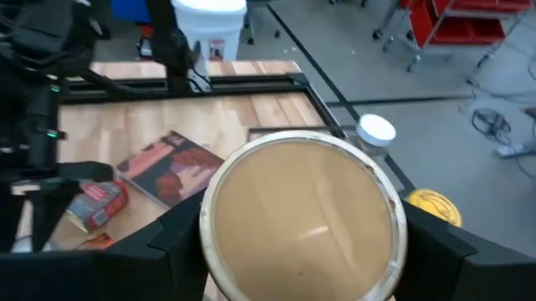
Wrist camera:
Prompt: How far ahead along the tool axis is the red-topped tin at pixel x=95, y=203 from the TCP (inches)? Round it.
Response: 11 in

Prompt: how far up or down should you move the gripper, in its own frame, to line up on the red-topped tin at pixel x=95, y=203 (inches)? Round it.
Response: down 7 in

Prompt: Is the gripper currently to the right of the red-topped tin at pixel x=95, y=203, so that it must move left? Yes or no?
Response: yes

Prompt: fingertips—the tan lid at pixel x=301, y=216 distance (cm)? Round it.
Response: 3 cm

